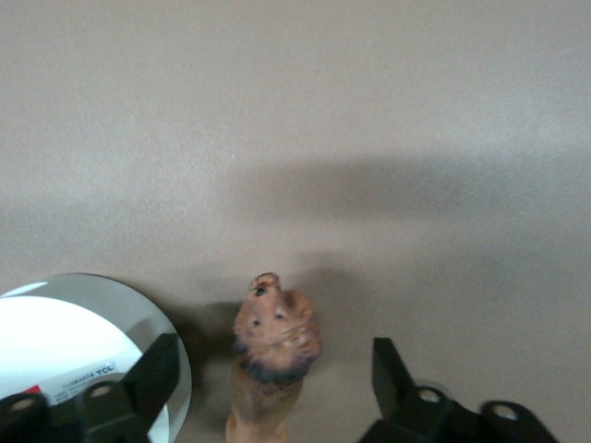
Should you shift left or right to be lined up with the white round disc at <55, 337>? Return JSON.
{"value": "left"}
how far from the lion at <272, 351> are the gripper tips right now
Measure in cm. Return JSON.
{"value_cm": 5.2}
